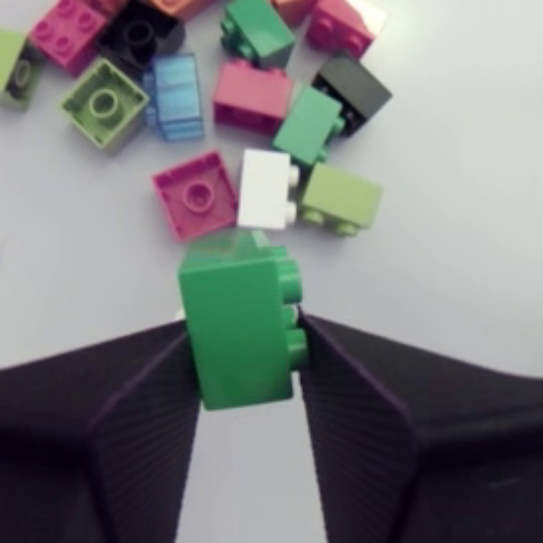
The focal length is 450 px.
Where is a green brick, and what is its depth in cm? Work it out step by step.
Position in the image: (239, 329)
Edges: (187, 326), (297, 309)
Apparent span = √((297 - 187)² + (326 - 309)²) = 111 px
True span ≈ 2.4 cm
Depth = focal length × true span / apparent span = 450 × 2.4 / 111 = 9.7 cm
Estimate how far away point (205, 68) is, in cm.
21.9
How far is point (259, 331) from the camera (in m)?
0.09
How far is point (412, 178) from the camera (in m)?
0.22
